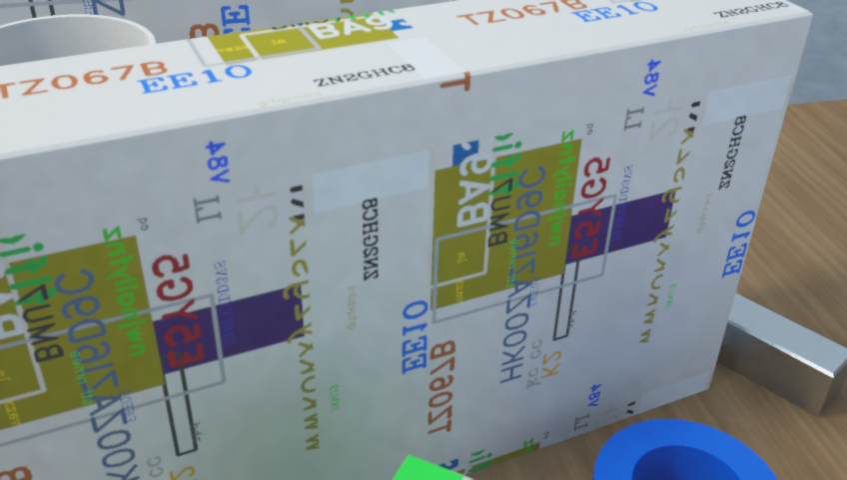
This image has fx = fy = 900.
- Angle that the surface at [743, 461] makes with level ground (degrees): 0
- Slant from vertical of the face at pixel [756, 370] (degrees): 0
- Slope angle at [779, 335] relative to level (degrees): 0
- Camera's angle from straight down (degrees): 55
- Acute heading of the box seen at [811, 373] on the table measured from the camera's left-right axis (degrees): 45
